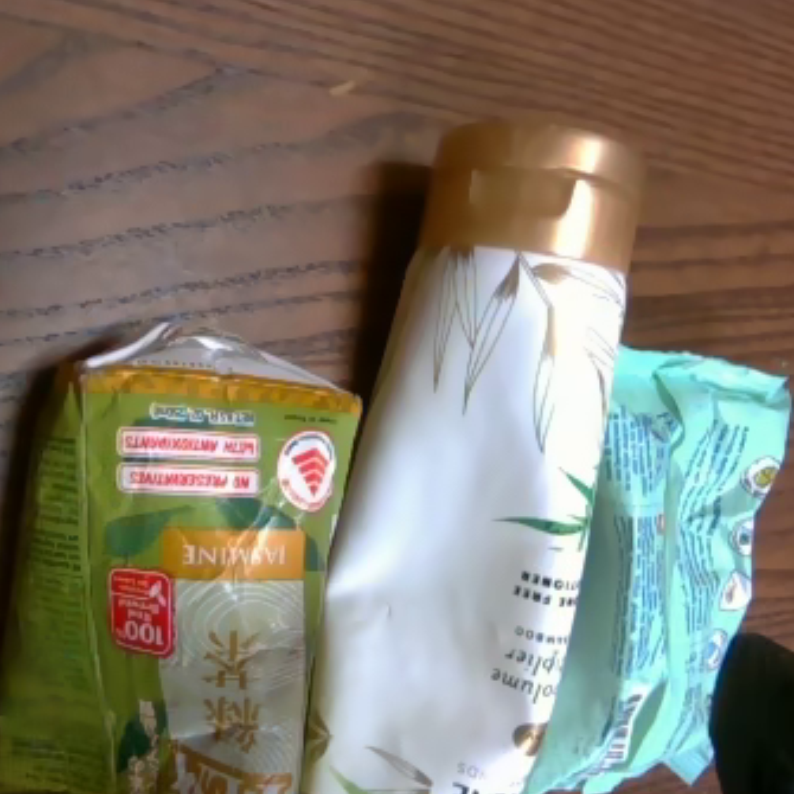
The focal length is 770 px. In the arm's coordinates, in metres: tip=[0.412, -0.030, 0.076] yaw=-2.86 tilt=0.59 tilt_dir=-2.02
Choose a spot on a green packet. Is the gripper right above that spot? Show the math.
Green packet: at (193, 430)
Spot straight below the gripper: (194, 596)
Offset right in the picture ≈ 0.001 m
Offset up in the picture ≈ 0.028 m
Picture right, in the arm's axes = (cos(yaw), sin(yaw)) = (cos(-2.86), sin(-2.86)) = (-0.961, -0.278)
Picture up, in the arm's axes = (-sin(yaw), cos(yaw)) = (0.278, -0.961)
Move = offset right · picture right + offset up · picture up = 0.001 · (-0.961, -0.278) + 0.028 · (0.278, -0.961) = (0.007, -0.027) m
New position = tip + move = (0.412, -0.030) + (0.007, -0.027) = (0.419, -0.057) m
Distance to move = √(0.007² + (-0.027)²) = 0.028 m
Lined up (within 0.02 m)? 0.028 ≥ 0.02, so no
